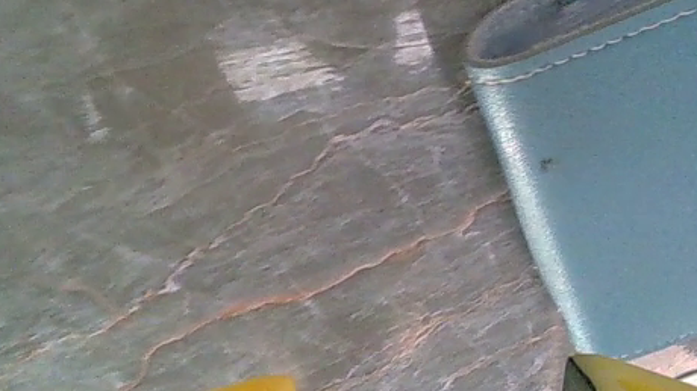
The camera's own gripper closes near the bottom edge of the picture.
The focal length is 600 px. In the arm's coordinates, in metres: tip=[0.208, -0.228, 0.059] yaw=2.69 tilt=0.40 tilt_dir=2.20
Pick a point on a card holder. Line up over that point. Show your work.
Card holder: pixel (679, 94)
Where the gripper would land: (350, 202)
Gap right in the image ≈ 0.055 m
Gap up in the image ≈ 0.030 m
Image right, in the arm's axes = (cos(yaw), sin(yaw)) = (cos(2.69), sin(2.69)) = (-0.900, 0.436)
Image up, in the arm's axes = (-sin(yaw), cos(yaw)) = (-0.436, -0.900)
Move = gap right · image right + gap up · image up = 0.055 · (-0.900, 0.436) + 0.030 · (-0.436, -0.900) = (-0.063, -0.003) m
New position = tip + move = (0.208, -0.228) + (-0.063, -0.003) = (0.145, -0.231) m
Length of the move = √((-0.063)² + (-0.003)²) = 0.063 m
Lined up before the move (within 0.02 m)? 0.063 ≥ 0.02, so no
